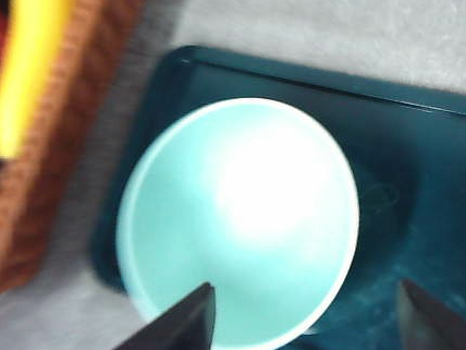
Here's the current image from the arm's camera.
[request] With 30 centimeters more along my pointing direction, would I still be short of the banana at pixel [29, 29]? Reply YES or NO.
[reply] NO
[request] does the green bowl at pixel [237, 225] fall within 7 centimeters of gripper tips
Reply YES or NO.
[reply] NO
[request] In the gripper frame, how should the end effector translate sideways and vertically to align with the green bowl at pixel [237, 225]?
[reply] left 4.0 centimeters / down 5.9 centimeters
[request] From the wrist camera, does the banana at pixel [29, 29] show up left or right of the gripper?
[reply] left
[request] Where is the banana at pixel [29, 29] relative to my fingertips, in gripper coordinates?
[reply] left 16.5 centimeters / up 4.8 centimeters / forward 20.6 centimeters
